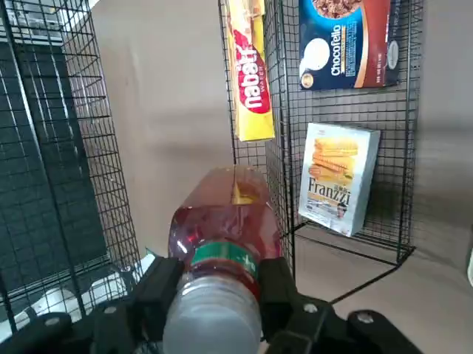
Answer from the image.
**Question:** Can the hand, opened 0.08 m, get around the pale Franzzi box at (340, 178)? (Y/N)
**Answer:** N

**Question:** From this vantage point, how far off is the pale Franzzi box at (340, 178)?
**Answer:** 41.4 cm

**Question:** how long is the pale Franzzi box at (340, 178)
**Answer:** 15.8 cm

